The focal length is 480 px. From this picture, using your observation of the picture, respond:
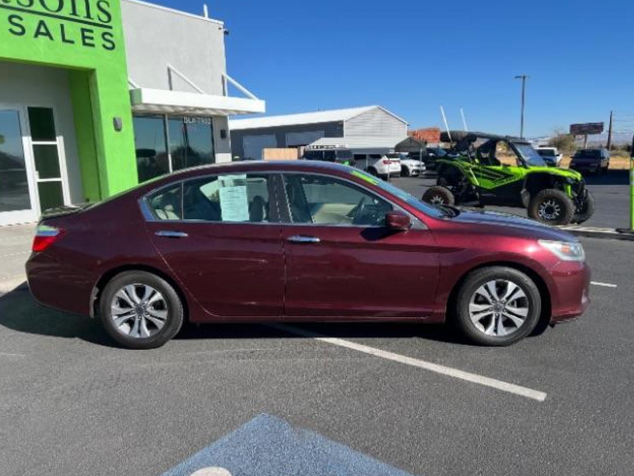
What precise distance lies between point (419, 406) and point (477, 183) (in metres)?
8.45

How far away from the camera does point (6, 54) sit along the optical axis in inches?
329

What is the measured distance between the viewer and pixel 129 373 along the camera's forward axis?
368cm

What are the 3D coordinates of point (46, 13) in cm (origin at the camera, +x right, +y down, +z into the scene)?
(-498, -414, 883)

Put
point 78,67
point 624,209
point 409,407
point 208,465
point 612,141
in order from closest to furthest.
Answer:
point 208,465, point 409,407, point 78,67, point 624,209, point 612,141

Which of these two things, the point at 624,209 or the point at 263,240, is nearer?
the point at 263,240

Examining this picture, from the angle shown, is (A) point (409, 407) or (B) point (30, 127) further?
(B) point (30, 127)

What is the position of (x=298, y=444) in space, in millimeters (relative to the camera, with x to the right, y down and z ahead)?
(-104, 1182, 2760)

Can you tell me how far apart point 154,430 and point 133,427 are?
6.1 inches

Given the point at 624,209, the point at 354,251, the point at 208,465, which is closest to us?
the point at 208,465

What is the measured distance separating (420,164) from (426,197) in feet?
70.9

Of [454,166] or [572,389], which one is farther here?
[454,166]

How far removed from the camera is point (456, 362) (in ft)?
12.2

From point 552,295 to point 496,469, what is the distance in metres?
1.82

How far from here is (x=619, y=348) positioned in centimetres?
395

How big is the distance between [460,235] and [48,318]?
416cm

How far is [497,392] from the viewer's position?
3274 millimetres

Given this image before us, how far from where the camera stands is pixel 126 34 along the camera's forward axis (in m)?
11.8

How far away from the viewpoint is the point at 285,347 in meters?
4.10

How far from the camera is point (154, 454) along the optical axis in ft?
8.83

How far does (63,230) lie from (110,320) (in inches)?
34.5

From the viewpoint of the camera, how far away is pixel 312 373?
361 cm

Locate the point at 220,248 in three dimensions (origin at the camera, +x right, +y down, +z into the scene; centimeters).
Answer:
(-80, 8, 395)
